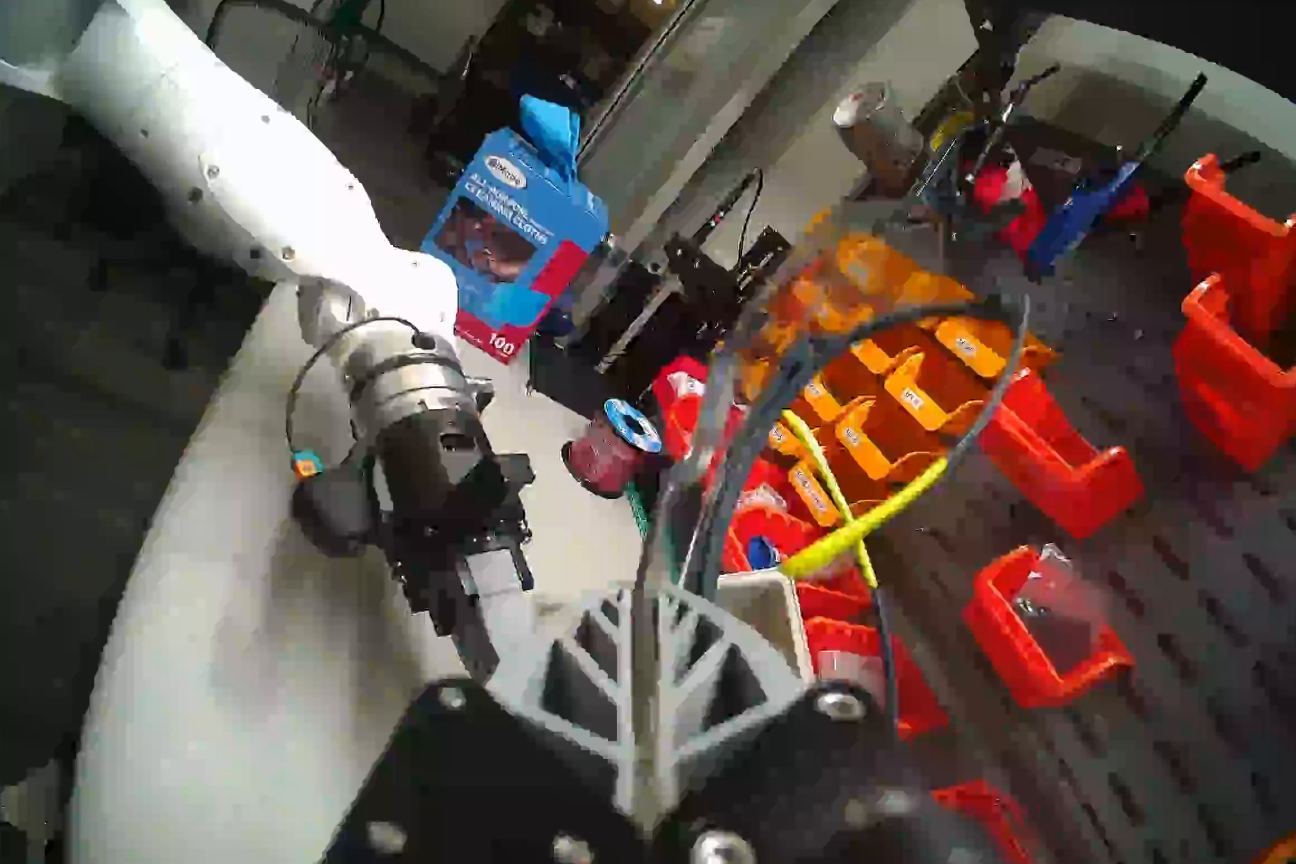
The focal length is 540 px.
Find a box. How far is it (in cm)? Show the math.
Pixel: (515, 228)
Opposite edges: (445, 202), (562, 290)
Span in the image = √((562 - 445)² + (290 - 202)²) = 146 px
Real span ≈ 17.5 cm
Distance from the camera = focal length × real span / span in the image = 540 × 17.5 / 146 = 64.7 cm
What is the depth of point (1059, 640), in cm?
37.2
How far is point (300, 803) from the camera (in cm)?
24.9
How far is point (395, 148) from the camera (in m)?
3.331
